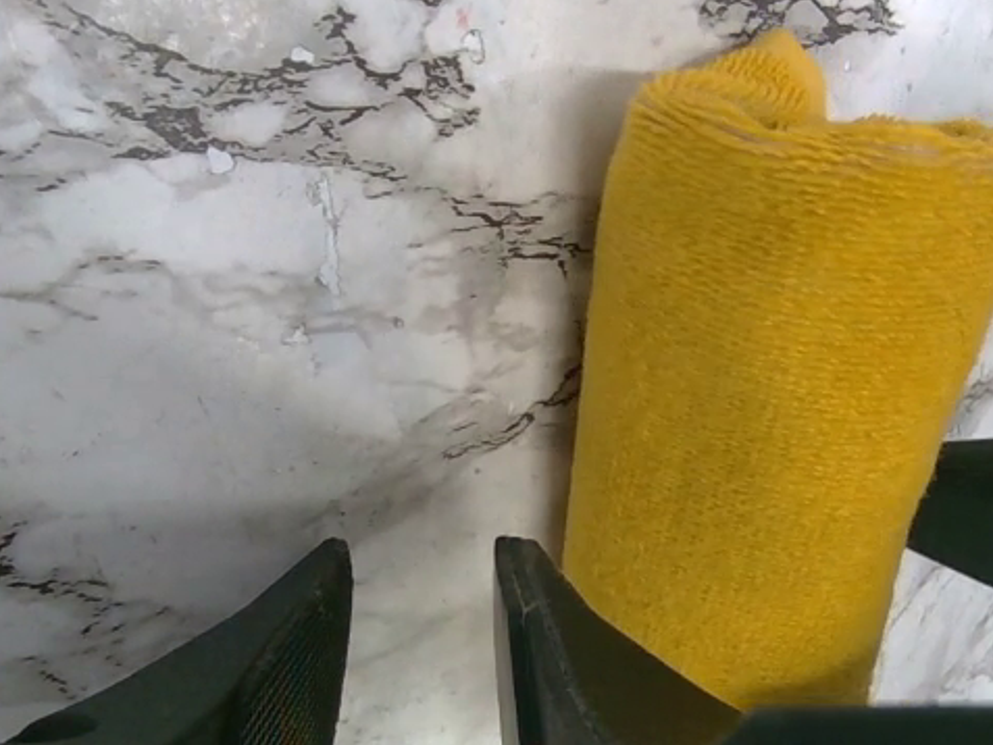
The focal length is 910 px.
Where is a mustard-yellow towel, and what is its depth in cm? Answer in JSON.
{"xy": [808, 240], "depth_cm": 12.2}
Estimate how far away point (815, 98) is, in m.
0.159
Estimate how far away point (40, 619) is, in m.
0.122
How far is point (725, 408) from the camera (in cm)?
13.7
